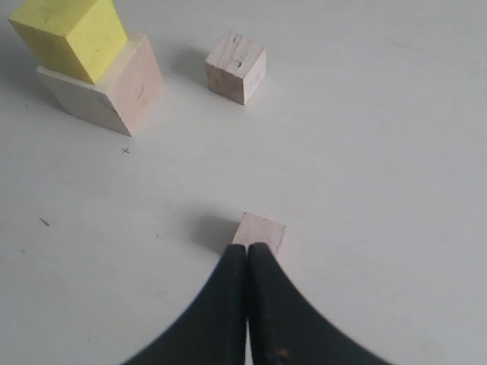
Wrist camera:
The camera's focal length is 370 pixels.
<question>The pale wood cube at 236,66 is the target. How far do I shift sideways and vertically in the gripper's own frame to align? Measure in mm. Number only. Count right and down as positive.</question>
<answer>[-5, -36]</answer>
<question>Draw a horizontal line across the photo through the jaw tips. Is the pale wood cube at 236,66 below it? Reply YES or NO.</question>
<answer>NO.</answer>
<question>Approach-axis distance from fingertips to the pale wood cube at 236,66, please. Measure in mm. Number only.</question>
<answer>301</answer>
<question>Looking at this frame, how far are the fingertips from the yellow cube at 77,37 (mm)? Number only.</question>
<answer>270</answer>
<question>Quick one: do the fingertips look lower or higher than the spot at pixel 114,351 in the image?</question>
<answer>Higher.</answer>
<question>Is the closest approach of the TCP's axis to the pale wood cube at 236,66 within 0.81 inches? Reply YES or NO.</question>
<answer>NO.</answer>
